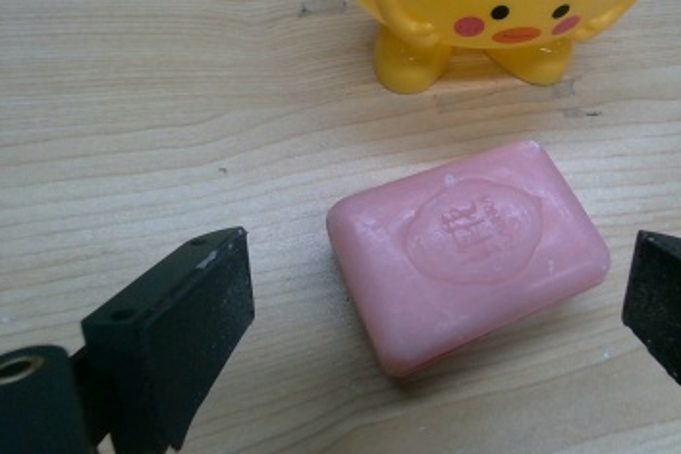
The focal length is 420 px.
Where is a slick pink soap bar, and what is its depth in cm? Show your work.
Location: (467, 244)
Opposite edges: (354, 296), (571, 193)
Size in pixels = sqrt((571 - 354)^2 + (296 - 193)^2) = 240 px
Actual size: about 7.4 cm
Depth = focal length * actual size / size in pixels = 420 * 7.4 / 240 = 12.9 cm
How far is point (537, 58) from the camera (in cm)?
17.7
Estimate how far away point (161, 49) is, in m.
0.173
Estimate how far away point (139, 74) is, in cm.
16.7
